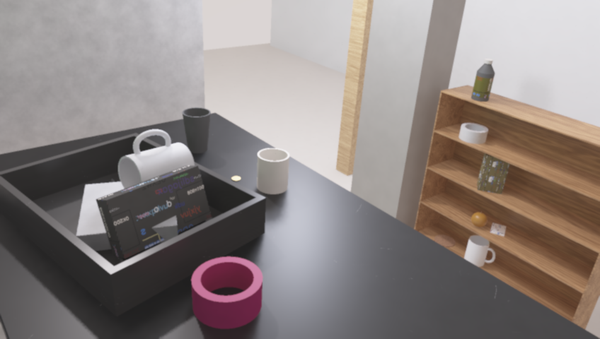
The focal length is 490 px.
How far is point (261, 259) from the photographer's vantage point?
0.834 m

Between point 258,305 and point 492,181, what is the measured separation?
1.460m

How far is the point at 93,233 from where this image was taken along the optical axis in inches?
31.47

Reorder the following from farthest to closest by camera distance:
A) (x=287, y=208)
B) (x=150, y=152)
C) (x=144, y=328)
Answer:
(x=287, y=208) > (x=150, y=152) > (x=144, y=328)

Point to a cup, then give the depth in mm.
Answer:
(197,128), 1160 mm

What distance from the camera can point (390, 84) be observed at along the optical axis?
2.091m

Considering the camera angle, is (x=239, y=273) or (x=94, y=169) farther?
(x=94, y=169)

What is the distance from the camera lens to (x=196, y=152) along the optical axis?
1.193 m

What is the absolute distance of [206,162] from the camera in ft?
3.792

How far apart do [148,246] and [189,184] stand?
0.130 meters

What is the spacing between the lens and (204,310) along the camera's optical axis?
0.682 m

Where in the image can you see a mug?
(153,160)

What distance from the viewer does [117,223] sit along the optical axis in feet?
2.552

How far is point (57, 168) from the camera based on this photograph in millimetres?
970

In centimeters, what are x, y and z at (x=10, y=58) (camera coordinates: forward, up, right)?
(114.3, 25.7, -67.0)

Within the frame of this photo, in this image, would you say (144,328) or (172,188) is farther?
(172,188)

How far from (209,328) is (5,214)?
48.2 cm

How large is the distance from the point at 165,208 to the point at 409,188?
156.8 cm

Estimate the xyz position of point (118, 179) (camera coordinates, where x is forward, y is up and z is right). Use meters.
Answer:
(1.048, -0.022, -0.385)
